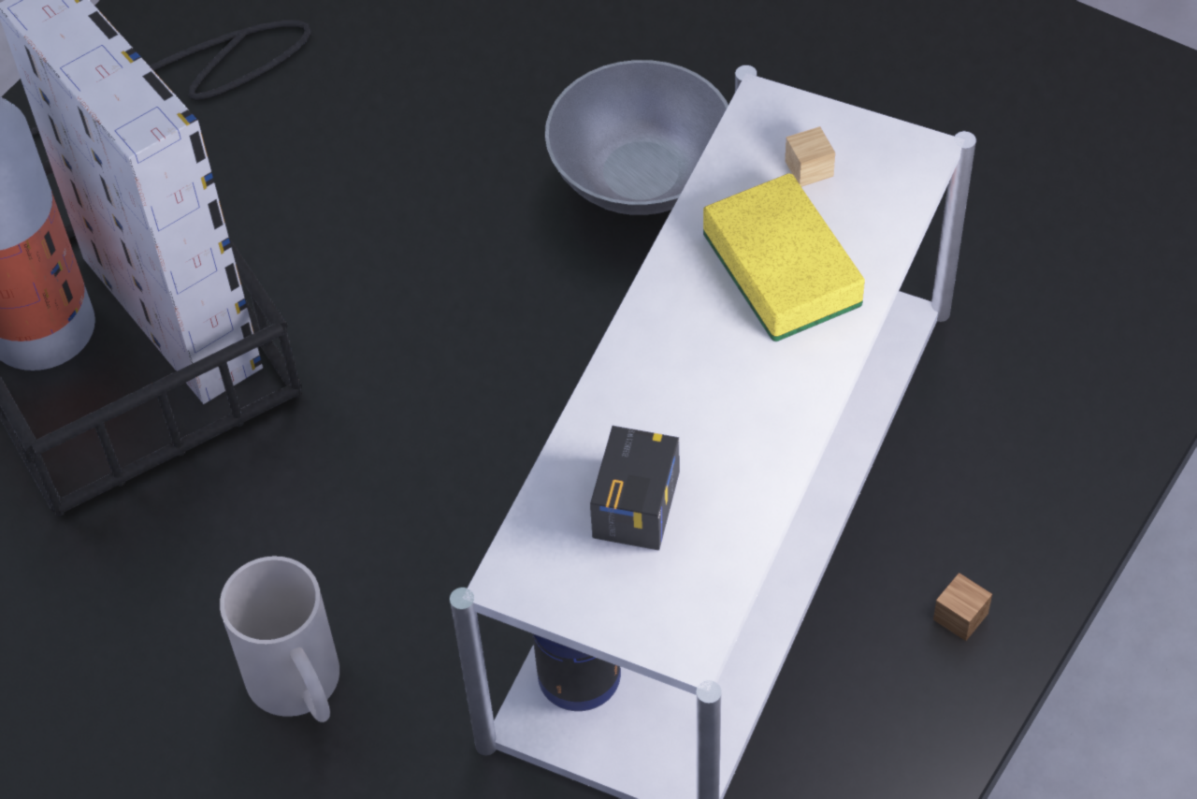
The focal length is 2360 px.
Query: Tell me the distance between the camera and the bowl at column 633, row 134. Give it in m. Round it. Reply in plain English.
Result: That's 2.0 m.
Query: How far is the mug at column 275, row 613 from me, looking through this camera, in m? Round it. Reply in plain English.
Result: Around 1.7 m.
Query: How far away does the sponge at column 783, row 257 sit from the point where this was shot, in m? Round it. Reply in plain English.
Result: About 1.6 m.
Query: What's the camera depth reading for the spot at pixel column 105, row 239, in m? Round it. Reply in plain English.
Result: Approximately 1.8 m.
Query: which is nearer, the spot at pixel column 690, row 158 or the block at column 810, row 156
Reply in plain English.
Result: The block at column 810, row 156, by the look of it.
Query: Depth to the spot at pixel column 894, row 381, please. Give it in m. Round it. Reply in plain English.
Result: 1.9 m from the camera.
Query: distance between the bowl at column 633, row 134 and the sponge at column 783, row 257, in m? Round it. Reply in plain English.
Result: About 0.4 m.
